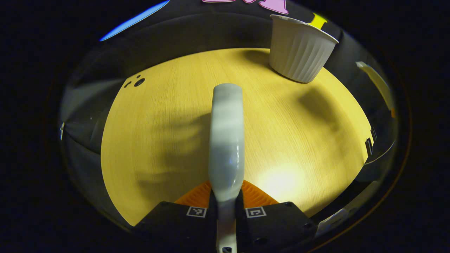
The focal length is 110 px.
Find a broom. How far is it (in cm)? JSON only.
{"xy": [226, 140], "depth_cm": 10.0}
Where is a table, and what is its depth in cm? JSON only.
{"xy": [158, 116], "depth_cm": 22.6}
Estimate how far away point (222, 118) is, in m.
0.11
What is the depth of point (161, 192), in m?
0.15
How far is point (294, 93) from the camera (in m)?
0.24
